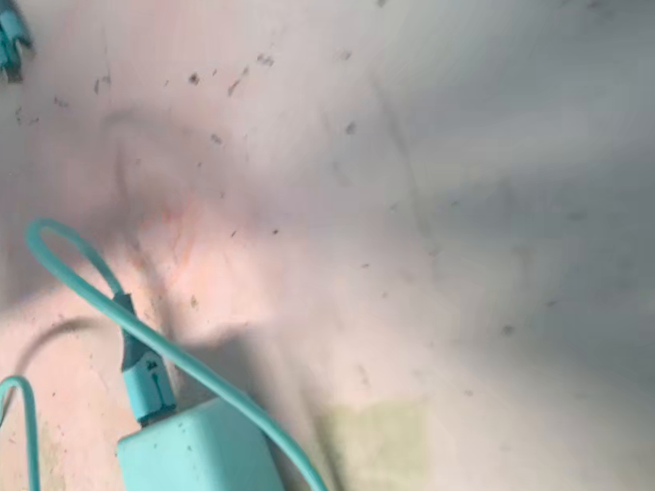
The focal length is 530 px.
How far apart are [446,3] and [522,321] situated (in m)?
0.068

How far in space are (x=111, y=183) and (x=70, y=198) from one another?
0.025 metres

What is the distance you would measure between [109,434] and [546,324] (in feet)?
0.495

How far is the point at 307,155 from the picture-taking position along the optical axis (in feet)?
0.480

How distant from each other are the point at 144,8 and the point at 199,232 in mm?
75

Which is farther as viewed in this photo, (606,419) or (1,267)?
(1,267)

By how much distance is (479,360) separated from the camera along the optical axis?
5.12 inches

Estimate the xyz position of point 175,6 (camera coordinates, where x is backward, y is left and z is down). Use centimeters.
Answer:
(-16.4, 4.9, -7.2)

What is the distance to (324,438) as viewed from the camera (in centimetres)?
14.9

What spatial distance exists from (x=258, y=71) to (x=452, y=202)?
64 millimetres

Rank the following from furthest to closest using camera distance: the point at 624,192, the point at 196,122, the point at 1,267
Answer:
1. the point at 1,267
2. the point at 196,122
3. the point at 624,192

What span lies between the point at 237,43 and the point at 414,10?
5.2cm

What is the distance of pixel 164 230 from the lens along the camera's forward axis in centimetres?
17.2

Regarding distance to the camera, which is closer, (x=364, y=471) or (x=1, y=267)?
(x=364, y=471)

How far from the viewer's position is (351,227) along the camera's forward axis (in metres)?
0.142

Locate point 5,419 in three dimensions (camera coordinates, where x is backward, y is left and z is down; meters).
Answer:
(-0.223, 0.147, 0.075)

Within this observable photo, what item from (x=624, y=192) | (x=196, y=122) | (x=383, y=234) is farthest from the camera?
(x=196, y=122)

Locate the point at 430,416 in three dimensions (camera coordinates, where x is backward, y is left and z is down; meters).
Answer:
(-0.136, -0.023, 0.038)

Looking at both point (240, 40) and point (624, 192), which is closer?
point (624, 192)

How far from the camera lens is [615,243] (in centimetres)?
11.7

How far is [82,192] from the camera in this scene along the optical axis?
0.191 metres

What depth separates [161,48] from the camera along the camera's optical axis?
16.8 centimetres

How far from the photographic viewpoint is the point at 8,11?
0.199m
